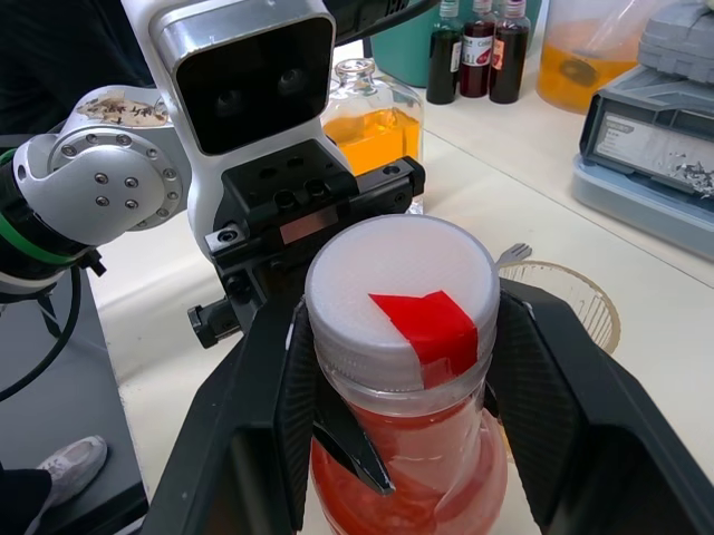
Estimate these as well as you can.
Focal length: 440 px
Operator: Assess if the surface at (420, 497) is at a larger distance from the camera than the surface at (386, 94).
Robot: No.
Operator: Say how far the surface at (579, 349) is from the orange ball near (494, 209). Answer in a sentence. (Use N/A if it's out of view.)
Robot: N/A
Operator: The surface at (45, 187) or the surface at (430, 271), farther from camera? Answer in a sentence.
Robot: Depth comparison of the surface at (45, 187) and the surface at (430, 271): the farther is the surface at (45, 187).
